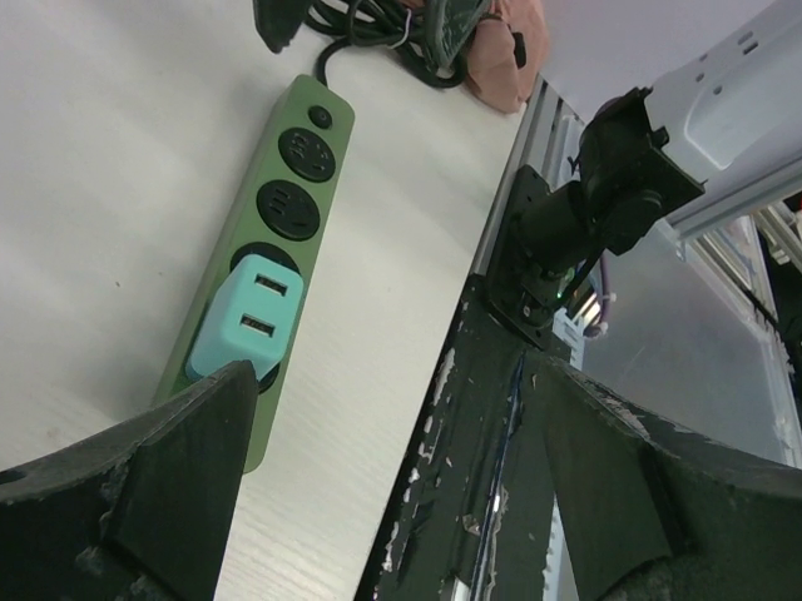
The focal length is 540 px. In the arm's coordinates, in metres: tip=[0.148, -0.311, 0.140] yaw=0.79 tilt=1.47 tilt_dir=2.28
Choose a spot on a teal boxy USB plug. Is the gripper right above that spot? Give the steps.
Teal boxy USB plug: pixel (252, 313)
Spot straight below the gripper: (224, 473)
Gap right in the image: about -0.025 m (measured parallel to the ground, though from here the point appears right of the landing spot)
Gap up in the image: about 0.036 m
Image right, in the arm's axes = (cos(yaw), sin(yaw)) = (cos(0.79), sin(0.79)) = (0.704, 0.710)
Image up, in the arm's axes = (-sin(yaw), cos(yaw)) = (-0.710, 0.704)
Move = gap right * image right + gap up * image up = -0.025 * (0.704, 0.710) + 0.036 * (-0.710, 0.704) = (-0.043, 0.008) m
New position = tip + move = (0.148, -0.311) + (-0.043, 0.008) = (0.105, -0.303) m
Distance to move = sqrt((-0.043)^2 + 0.008^2) = 0.044 m
Lined up (within 0.02 m)? 0.044 >= 0.02, so no
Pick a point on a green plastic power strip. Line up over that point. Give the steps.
Green plastic power strip: pixel (296, 163)
Spot straight below the gripper: (224, 473)
Gap right in the image: about 0.000 m
Gap up in the image: about 0.163 m
Image right, in the arm's axes = (cos(yaw), sin(yaw)) = (cos(0.79), sin(0.79)) = (0.704, 0.710)
Image up, in the arm's axes = (-sin(yaw), cos(yaw)) = (-0.710, 0.704)
Move = gap right * image right + gap up * image up = 0.000 * (0.704, 0.710) + 0.163 * (-0.710, 0.704) = (-0.116, 0.115) m
New position = tip + move = (0.148, -0.311) + (-0.116, 0.115) = (0.032, -0.196) m
Distance to move = sqrt((-0.116)^2 + 0.115^2) = 0.163 m
Lined up before the move (within 0.02 m)? 0.163 >= 0.02, so no
